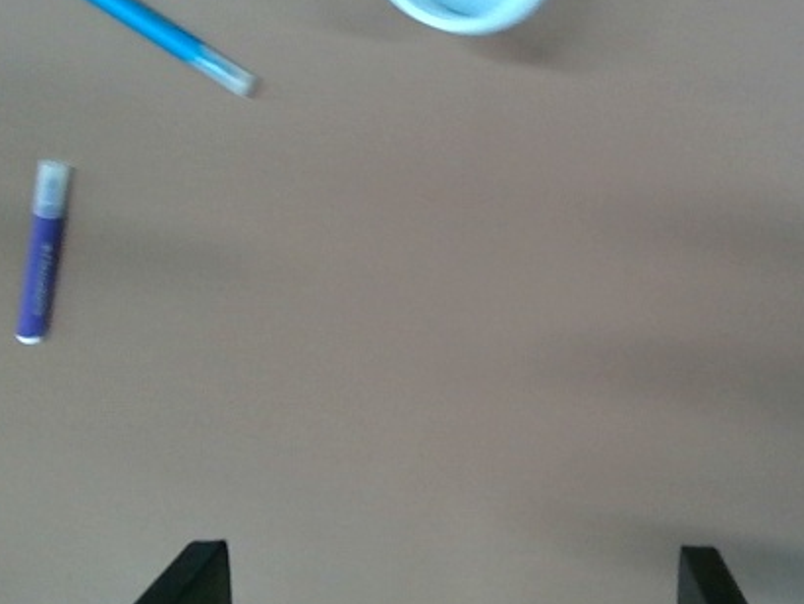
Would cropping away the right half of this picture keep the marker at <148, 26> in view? yes
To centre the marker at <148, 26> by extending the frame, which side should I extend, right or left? left
